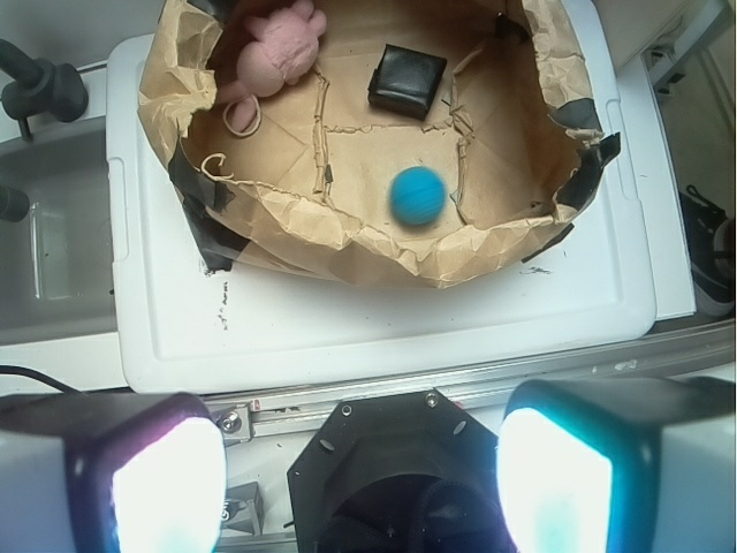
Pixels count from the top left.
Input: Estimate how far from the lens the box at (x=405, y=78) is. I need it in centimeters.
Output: approximately 27.8 cm
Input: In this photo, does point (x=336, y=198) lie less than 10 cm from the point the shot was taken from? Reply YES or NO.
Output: NO
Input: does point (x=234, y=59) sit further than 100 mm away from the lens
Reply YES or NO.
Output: YES
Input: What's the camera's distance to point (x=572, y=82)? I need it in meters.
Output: approximately 0.186 m
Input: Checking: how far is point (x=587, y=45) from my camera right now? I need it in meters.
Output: approximately 0.291 m
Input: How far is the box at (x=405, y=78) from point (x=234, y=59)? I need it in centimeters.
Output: approximately 12.8 cm
